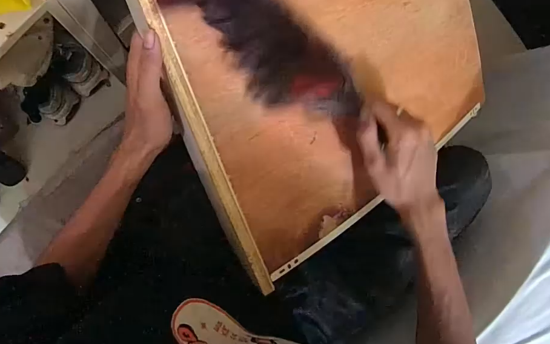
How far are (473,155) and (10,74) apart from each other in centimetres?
82.6

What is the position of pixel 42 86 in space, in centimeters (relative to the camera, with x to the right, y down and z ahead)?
(-49.1, -16.7, 66.6)

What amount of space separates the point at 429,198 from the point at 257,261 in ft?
0.619

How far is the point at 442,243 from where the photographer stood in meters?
0.367

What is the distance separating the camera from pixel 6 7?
24.7cm

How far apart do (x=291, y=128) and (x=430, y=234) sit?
0.184 meters

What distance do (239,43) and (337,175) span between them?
0.617 ft

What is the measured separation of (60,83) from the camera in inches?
27.25

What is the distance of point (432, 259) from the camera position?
14.24 inches

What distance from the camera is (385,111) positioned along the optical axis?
35.8 centimetres

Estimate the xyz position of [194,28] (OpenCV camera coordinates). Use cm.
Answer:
(-6.7, -12.1, 29.2)

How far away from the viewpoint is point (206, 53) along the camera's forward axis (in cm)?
30.4

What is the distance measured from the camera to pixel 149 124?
0.305 metres

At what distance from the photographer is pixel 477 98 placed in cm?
56.5

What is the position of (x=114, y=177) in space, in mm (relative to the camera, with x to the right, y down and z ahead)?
(-142, 9, 313)

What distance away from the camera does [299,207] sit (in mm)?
402
